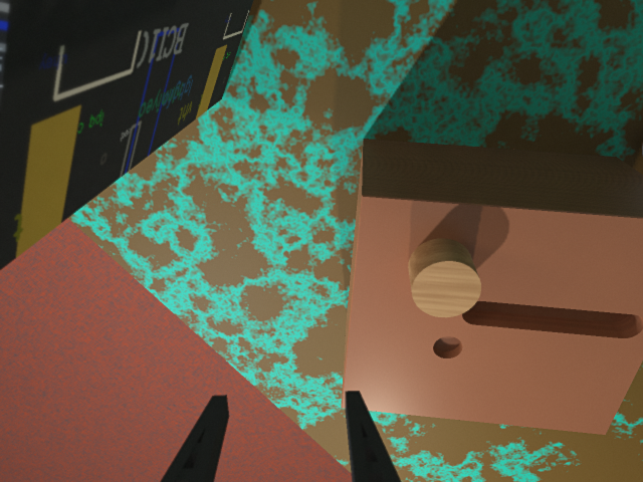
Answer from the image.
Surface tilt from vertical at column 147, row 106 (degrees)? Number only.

0

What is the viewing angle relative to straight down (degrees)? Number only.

29

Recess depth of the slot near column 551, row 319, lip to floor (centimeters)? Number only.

1

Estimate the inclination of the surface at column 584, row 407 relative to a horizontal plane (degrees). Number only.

0

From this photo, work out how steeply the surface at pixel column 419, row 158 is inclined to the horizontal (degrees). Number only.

90

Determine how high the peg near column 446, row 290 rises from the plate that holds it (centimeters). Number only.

2

